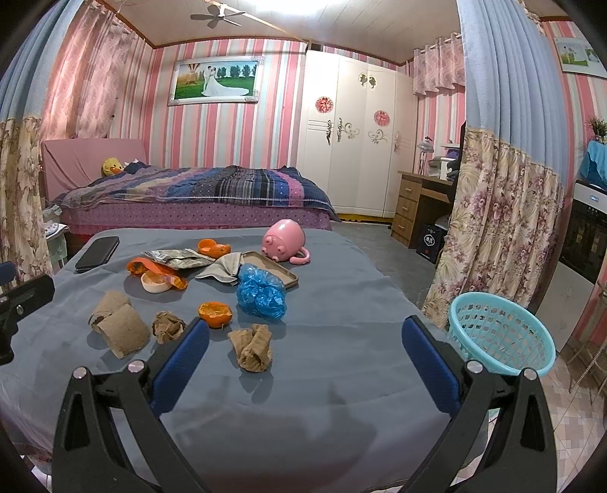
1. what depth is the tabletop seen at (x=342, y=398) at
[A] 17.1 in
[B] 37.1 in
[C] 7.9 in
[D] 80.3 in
C
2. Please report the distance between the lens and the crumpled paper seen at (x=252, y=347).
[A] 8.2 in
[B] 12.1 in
A
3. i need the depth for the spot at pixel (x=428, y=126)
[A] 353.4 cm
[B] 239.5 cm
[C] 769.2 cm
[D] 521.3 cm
B
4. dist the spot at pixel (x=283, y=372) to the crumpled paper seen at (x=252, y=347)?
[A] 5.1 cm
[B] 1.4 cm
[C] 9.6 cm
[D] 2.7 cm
A
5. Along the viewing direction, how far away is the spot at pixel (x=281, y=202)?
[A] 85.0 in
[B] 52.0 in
B
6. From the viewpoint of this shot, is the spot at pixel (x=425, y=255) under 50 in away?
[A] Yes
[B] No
B
